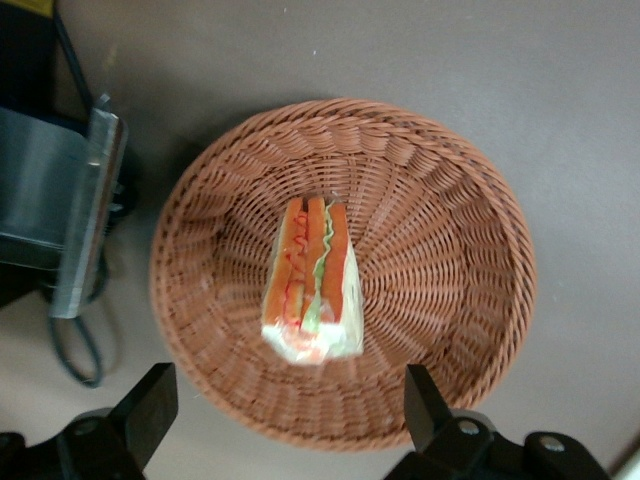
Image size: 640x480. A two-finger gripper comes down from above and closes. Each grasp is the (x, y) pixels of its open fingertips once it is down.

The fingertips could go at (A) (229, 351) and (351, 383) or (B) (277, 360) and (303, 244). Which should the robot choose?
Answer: B

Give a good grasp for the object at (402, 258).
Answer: [[258, 282], [369, 325]]

